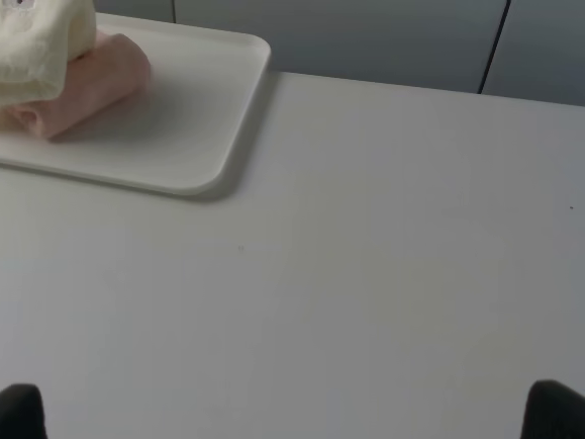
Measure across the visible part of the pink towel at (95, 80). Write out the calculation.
True size: about 13.3 cm
Opposite edges: (33, 132), (137, 46)
Size in pixels = sqrt((137 - 33)^2 + (132 - 46)^2) = 135 px
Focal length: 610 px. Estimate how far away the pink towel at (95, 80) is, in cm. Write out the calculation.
Distance from the camera = focal length * true size / size in pixels = 610 * 13.3 / 135 = 60.1 cm
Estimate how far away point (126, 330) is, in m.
0.439
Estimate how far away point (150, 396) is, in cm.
40.6
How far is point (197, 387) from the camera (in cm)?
41.0
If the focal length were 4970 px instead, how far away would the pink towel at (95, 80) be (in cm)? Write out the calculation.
Distance from the camera = focal length * true size / size in pixels = 4970 * 13.3 / 135 = 489.6 cm
